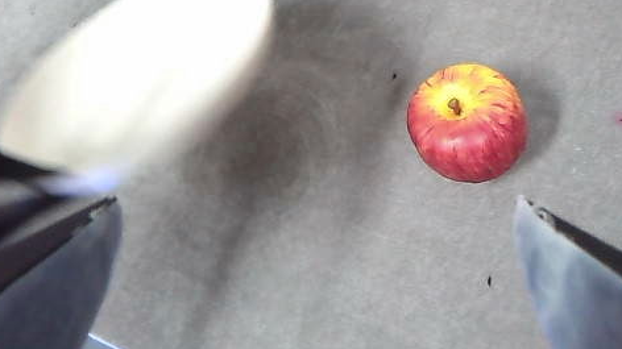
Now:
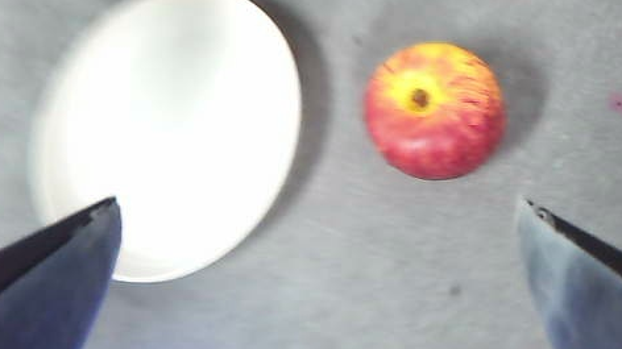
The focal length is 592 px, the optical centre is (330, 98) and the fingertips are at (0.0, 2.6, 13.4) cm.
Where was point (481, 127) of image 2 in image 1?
[508, 127]
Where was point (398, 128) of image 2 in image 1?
[438, 129]
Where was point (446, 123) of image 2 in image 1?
[479, 122]
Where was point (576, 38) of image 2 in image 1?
[582, 69]
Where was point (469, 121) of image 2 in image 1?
[498, 121]
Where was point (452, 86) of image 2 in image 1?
[483, 94]
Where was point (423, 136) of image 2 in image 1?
[459, 134]
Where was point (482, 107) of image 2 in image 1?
[508, 110]
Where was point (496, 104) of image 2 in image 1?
[519, 111]
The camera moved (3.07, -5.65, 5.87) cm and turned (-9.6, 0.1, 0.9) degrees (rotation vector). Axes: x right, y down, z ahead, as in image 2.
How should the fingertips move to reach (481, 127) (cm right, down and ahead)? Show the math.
Match in image 1: (508, 127)
Lens distortion: small
With the camera's turn undone = (508, 127) rotated by (9.6, -0.1, -0.9) degrees = (508, 25)
Shift in y = 25 - 127 = -102 px
Pixels from centre = 25 - 98 = -73 px
Depth = (focal length · move down - pixels from centre · move ahead) / shift = (592 · (-5.65) - (-73) · 5.87) / (-102) = (-3344.8 - (-428.51)) / (-102) = -2916.29 / (-102) = 28.6 cm
Right of the camera = (x - centre x) · depth / focal length = (481 - 330) · 28.6 / 592 = 7.3 cm
Down from the camera = (y - centre y) · depth / focal length = (127 - 98) · 28.6 / 592 = 1.4 cm
Offset = (right, down, depth) - fingertips = (7.3, 1.4, 28.6) - (0.0, 2.6, 13.4) = (7.3, -1.2, 15.2) cm
Would closing now pinch that exact spot? no
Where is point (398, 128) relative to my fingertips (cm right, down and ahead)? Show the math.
Match in image 1: (438, 129)
Lens distortion: small
With the camera's turn undone = (438, 129) rotated by (9.6, -0.1, -0.9) degrees = (437, 28)
Shift in y = 28 - 128 = -100 px
Pixels from centre = 28 - 98 = -70 px
Depth = (focal length · move down - pixels from centre · move ahead) / shift = (592 · (-5.65) - (-70) · 5.87) / (-100) = (-3344.8 - (-410.9)) / (-100) = -2933.9 / (-100) = 29.3 cm
Right of the camera = (x - centre x) · depth / focal length = (398 - 330) · 29.3 / 592 = 3.4 cm
Down from the camera = (y - centre y) · depth / focal length = (128 - 98) · 29.3 / 592 = 1.5 cm
Offset = (right, down, depth) - fingertips = (3.4, 1.5, 29.3) - (0.0, 2.6, 13.4) = (3.4, -1.1, 15.9) cm
Would closing now pinch that exact spot? no
